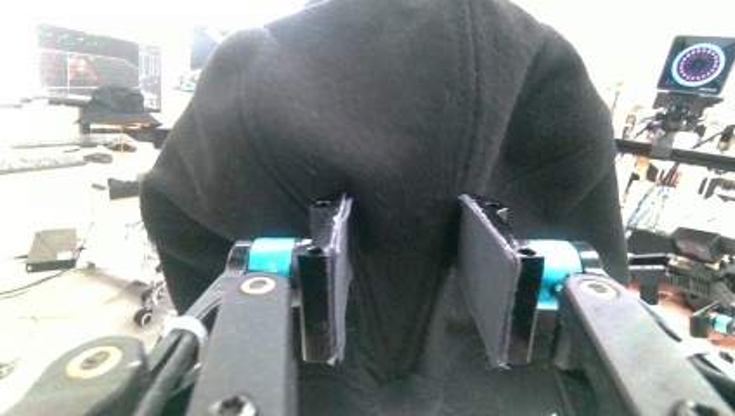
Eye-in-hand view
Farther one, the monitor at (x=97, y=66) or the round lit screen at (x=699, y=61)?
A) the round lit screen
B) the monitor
B
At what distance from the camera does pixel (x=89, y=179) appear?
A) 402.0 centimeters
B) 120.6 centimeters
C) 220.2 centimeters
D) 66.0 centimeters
B
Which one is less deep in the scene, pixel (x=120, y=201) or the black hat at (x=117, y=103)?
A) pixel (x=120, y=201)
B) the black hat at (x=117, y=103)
B
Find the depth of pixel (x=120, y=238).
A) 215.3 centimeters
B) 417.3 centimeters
A
